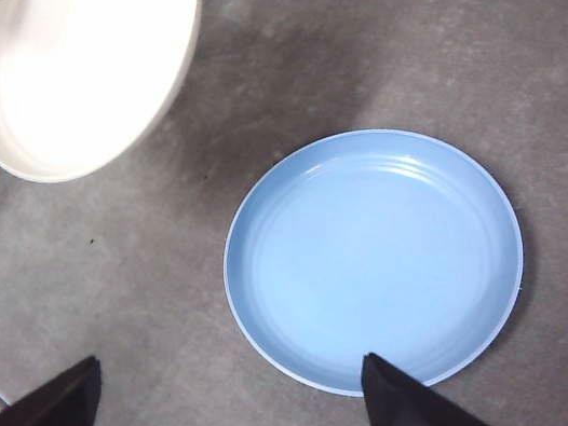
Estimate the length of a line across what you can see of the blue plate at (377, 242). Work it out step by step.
Physical span ≈ 19.7 cm
Edges: (226, 283), (520, 238)
Span in the image = √((520 - 226)² + (283 - 238)²) = 297 px
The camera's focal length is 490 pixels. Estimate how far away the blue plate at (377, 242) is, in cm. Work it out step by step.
Depth = focal length · physical span / span in the image = 490 · 19.7 / 297 = 32.5 cm
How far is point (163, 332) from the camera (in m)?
0.391
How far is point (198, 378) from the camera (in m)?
0.368
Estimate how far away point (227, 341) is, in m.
0.372
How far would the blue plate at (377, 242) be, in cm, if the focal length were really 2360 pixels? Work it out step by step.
Depth = focal length · physical span / span in the image = 2360 · 19.7 / 297 = 156.5 cm
